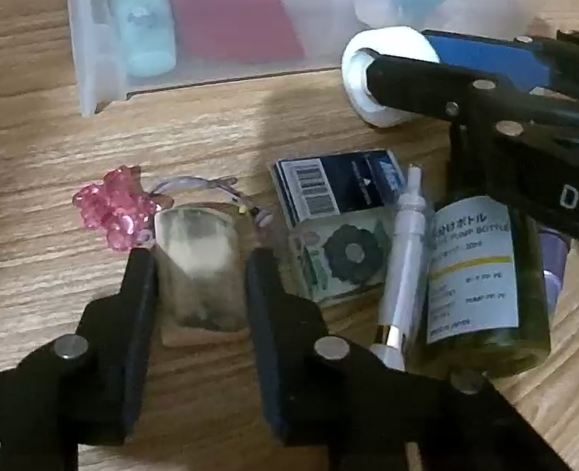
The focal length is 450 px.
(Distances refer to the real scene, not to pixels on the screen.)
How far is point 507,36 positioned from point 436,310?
0.636ft

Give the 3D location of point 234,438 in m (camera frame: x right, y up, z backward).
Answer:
(-0.013, -0.058, -0.117)

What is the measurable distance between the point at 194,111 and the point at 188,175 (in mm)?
29

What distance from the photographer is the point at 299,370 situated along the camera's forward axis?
8.3 centimetres

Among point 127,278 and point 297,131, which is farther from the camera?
point 297,131

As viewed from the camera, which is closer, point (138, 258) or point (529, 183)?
point (529, 183)

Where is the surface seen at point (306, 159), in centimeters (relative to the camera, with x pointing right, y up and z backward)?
(0.6, 2.7, -15.7)

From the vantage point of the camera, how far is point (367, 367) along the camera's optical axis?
8.1 cm

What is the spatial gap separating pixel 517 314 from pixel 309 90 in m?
0.123

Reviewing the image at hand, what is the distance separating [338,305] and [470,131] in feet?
0.217

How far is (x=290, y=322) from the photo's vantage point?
0.313ft

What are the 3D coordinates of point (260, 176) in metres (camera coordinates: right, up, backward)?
(-0.010, 0.021, -0.157)

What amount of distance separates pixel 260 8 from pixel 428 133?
9.5 cm

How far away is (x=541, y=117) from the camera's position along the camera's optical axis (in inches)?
3.85

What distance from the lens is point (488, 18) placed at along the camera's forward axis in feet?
0.656

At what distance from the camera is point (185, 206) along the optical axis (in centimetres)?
13.7

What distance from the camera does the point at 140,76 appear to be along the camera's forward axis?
147 mm

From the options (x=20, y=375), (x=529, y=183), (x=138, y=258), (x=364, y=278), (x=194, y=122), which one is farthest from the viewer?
(x=194, y=122)

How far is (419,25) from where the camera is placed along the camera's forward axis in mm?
184

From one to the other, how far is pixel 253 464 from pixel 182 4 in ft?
0.456

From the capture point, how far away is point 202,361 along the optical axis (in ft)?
0.406

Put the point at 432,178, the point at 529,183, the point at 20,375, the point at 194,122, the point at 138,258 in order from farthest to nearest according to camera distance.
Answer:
1. the point at 432,178
2. the point at 194,122
3. the point at 138,258
4. the point at 529,183
5. the point at 20,375

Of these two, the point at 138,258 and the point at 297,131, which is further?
the point at 297,131
